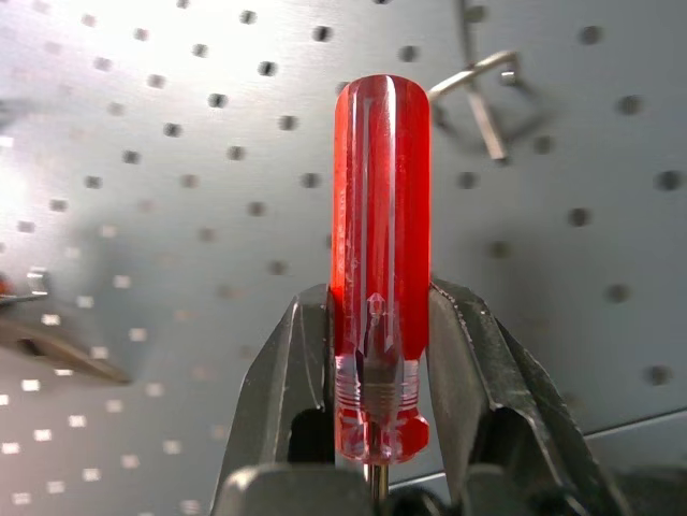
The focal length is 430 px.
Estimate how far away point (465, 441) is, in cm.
6.9
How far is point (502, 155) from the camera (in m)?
0.14
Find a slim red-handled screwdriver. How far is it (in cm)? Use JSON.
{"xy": [380, 231], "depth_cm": 9.4}
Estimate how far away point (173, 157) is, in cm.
17.3
